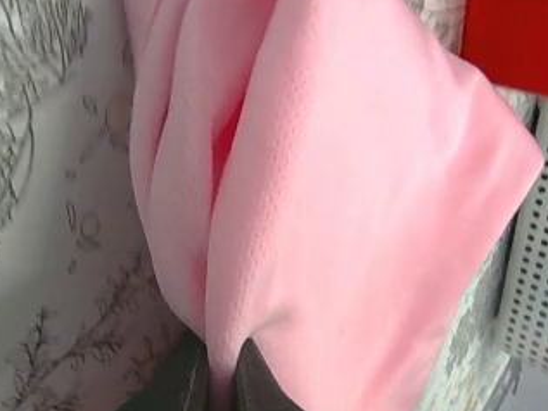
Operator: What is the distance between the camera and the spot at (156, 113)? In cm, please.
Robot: 13.4 cm
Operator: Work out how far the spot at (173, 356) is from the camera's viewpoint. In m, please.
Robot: 0.122 m
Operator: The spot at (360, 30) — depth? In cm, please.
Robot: 14.5 cm
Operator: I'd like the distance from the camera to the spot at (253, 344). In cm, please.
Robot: 13.2 cm
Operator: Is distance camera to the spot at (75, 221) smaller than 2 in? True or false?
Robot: false
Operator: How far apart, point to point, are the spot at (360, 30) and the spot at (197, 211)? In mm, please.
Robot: 53 mm
